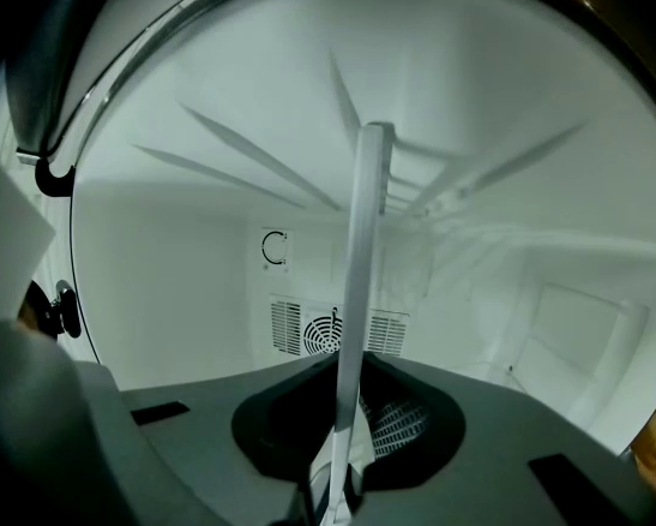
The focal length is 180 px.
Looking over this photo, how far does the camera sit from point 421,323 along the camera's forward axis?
8.09 inches

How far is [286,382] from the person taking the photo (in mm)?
70

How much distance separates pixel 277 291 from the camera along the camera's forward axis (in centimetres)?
25.8

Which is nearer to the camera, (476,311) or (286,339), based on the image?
(476,311)

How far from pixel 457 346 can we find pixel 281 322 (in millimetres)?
255

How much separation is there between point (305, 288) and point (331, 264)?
5.1 centimetres

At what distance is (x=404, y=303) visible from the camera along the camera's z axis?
21.0cm

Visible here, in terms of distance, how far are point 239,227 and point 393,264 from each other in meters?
0.220

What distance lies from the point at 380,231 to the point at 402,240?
0.028 metres

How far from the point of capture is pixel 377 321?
0.222 meters

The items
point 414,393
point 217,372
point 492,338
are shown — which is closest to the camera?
point 414,393

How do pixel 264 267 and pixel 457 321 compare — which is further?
pixel 264 267

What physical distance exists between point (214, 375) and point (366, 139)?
1.081ft

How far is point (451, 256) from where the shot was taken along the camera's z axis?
18.8 centimetres

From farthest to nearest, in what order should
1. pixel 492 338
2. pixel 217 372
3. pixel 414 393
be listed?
pixel 217 372 → pixel 492 338 → pixel 414 393

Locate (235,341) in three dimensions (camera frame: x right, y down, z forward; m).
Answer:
(-0.149, 0.124, 0.265)

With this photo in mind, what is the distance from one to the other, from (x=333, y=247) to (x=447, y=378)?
7.23 inches

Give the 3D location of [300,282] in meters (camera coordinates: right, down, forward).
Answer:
(-0.038, 0.027, 0.246)

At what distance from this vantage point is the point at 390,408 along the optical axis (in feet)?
0.231

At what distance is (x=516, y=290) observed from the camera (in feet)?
0.533

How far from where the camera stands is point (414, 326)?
0.209 meters

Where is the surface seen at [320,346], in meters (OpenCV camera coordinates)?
(-0.012, 0.120, 0.248)

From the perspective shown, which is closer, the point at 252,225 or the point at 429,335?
the point at 429,335
